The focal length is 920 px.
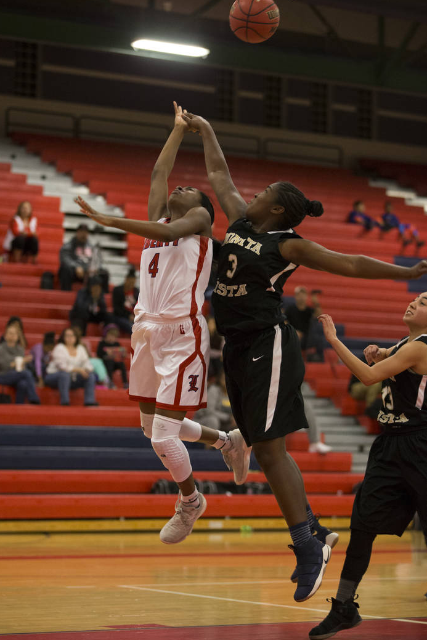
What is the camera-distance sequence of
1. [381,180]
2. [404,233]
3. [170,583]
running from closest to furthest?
[170,583] < [404,233] < [381,180]

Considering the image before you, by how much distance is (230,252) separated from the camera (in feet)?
16.3

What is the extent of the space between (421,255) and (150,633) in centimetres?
1537

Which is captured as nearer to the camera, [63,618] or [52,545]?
[63,618]

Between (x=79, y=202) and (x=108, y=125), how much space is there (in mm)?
16143

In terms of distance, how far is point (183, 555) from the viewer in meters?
8.93

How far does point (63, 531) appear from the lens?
10387 millimetres

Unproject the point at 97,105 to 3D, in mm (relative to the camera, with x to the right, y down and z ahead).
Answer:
(-2542, -4705, 20299)

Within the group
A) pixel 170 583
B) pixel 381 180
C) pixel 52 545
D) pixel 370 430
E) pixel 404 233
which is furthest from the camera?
pixel 381 180

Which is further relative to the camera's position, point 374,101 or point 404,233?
point 374,101

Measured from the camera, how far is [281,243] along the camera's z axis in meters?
4.76

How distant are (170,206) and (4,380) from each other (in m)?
6.70

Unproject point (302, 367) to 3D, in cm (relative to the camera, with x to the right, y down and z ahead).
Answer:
(47, 25, 490)

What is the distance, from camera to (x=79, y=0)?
19.7 meters

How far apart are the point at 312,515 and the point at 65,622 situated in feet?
4.83

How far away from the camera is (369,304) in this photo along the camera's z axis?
1688cm

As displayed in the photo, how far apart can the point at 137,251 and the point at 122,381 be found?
169 inches

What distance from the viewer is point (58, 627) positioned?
4.85 metres

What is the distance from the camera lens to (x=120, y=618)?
5236mm

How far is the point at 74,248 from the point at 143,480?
4431 mm

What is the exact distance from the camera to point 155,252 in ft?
17.8

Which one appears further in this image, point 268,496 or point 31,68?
point 31,68

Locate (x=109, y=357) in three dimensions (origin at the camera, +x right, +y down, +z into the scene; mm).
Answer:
(-1444, 524, 12896)
